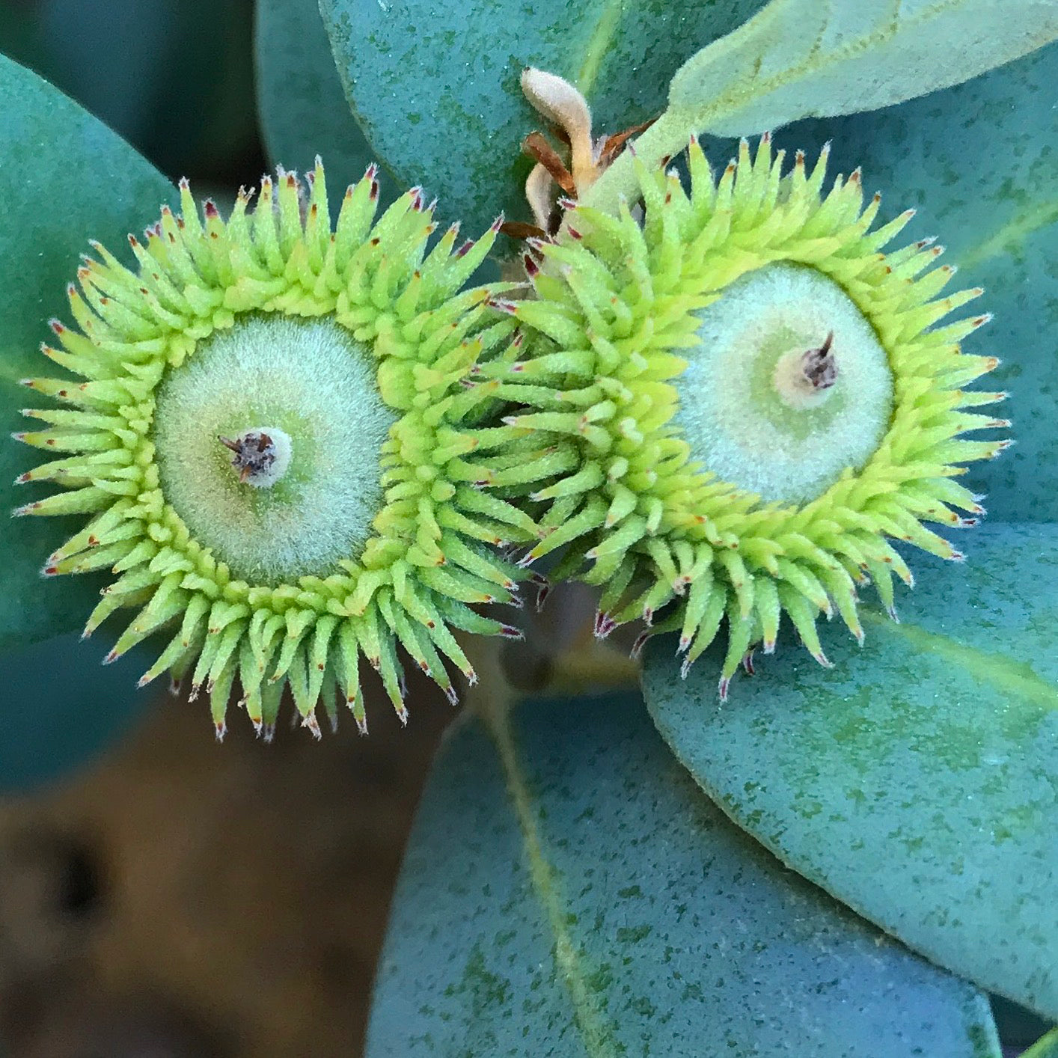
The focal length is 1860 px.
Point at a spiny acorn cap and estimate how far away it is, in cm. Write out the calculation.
Location: (299, 438)
Edge pixels: (245, 193), (316, 730)
Span in the image = √((316 - 245)² + (730 - 193)²) = 542 px
Real span ≈ 2.9 cm
Distance = focal length × real span / span in the image = 1860 × 2.9 / 542 = 10.0 cm
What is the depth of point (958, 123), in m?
0.114
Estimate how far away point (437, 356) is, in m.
0.099
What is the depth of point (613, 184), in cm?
10.2
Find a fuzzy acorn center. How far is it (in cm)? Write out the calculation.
Location: (274, 446)
Edge pixels: (268, 314), (283, 581)
Span in the image = √((283 - 268)² + (581 - 314)²) = 267 px
Real span ≈ 1.4 cm
Distance = focal length × real span / span in the image = 1860 × 1.4 / 267 = 9.8 cm
